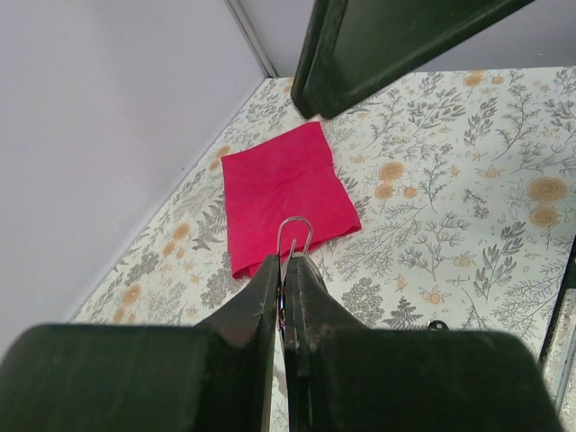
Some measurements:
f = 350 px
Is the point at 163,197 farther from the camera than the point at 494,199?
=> yes
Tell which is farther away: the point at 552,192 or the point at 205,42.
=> the point at 205,42
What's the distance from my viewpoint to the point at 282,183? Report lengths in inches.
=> 24.1 inches
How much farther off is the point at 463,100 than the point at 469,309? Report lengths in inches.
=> 7.2 inches
